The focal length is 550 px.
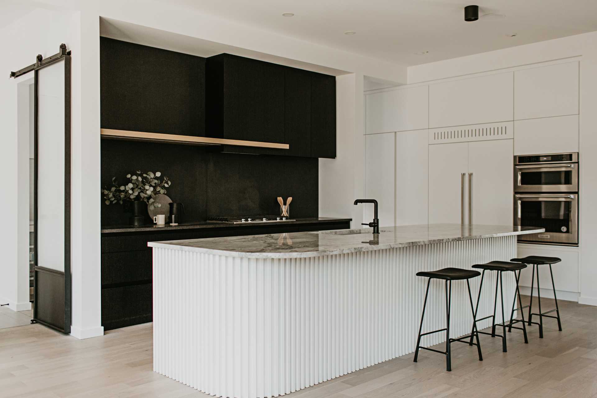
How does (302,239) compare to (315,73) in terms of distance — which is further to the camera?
(315,73)

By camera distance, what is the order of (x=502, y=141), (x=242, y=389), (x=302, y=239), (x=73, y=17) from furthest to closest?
(x=502, y=141) > (x=73, y=17) > (x=302, y=239) > (x=242, y=389)

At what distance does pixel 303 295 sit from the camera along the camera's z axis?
3.16 meters

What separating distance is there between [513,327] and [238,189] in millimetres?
3170

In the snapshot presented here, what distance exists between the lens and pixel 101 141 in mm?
5023

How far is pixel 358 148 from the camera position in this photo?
6570mm

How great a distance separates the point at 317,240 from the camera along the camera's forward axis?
3.53 m

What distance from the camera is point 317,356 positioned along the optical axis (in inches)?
128

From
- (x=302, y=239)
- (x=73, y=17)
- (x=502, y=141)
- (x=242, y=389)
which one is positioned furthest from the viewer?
(x=502, y=141)

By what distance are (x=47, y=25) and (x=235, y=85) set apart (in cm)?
178

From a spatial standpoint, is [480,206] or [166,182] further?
[480,206]

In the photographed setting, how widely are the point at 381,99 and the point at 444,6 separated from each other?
264 centimetres

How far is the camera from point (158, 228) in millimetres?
4820

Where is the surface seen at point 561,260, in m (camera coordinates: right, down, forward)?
(2.71, 0.63, 5.67)

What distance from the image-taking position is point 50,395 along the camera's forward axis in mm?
3094

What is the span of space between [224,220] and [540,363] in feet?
10.6

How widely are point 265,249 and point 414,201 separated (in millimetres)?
4518

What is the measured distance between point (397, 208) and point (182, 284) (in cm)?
450

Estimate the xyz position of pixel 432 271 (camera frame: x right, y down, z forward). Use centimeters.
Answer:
(95, 51, 390)

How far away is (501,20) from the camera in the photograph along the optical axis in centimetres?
524

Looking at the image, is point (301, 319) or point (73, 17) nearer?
point (301, 319)

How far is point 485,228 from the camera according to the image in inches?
194

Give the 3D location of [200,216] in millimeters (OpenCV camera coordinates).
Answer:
(-1032, 185, 5785)
